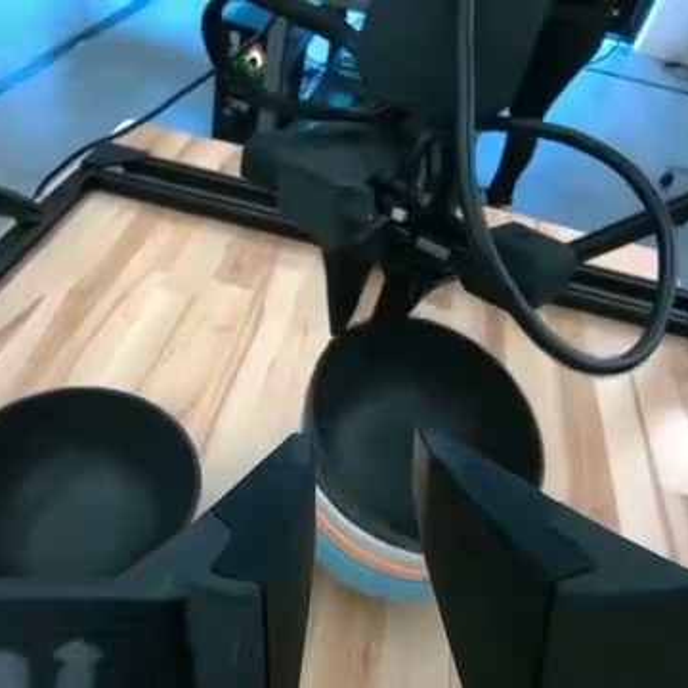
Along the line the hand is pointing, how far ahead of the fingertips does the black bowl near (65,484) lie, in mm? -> about 263mm
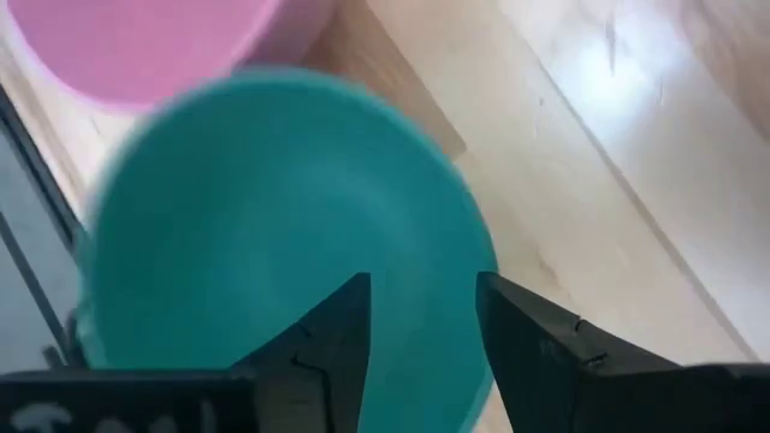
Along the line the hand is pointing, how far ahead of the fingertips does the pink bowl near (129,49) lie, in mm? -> about 94mm
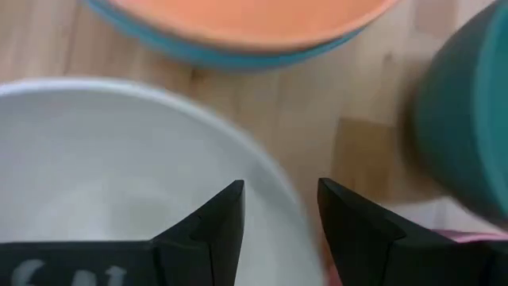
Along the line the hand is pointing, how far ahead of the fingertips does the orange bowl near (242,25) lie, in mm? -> about 79mm
